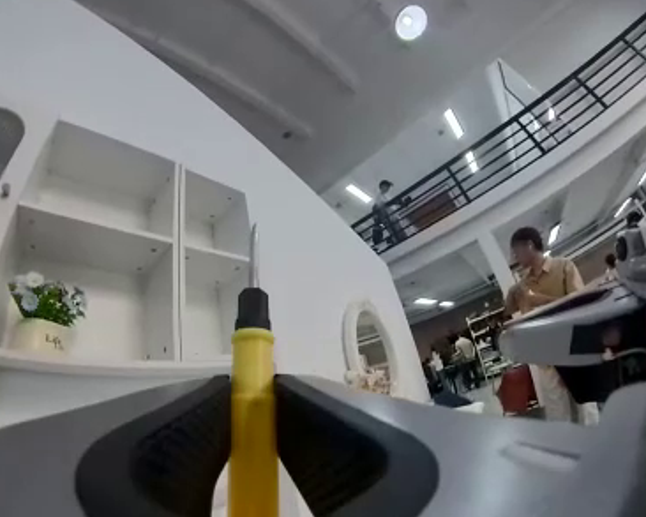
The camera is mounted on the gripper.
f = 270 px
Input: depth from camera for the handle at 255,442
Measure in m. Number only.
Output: 0.10
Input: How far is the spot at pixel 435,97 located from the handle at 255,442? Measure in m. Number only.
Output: 6.14
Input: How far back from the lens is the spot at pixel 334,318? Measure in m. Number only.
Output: 1.52
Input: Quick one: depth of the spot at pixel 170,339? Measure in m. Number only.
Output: 0.52
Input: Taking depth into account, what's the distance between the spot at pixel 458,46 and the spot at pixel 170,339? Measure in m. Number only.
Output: 6.35
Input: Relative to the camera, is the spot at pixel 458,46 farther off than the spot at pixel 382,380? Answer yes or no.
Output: yes
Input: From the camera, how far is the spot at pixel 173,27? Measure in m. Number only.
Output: 3.02
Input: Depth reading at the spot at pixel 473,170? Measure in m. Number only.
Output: 4.36
